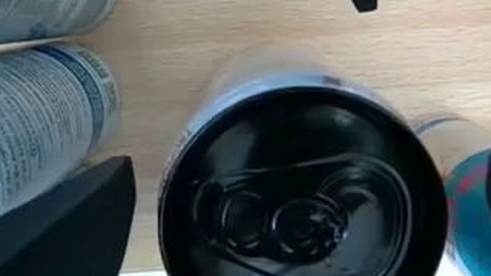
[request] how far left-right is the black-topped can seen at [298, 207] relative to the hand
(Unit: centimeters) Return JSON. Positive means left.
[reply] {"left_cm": 0.3}
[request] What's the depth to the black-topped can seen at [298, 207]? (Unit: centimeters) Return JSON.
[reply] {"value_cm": 9.2}
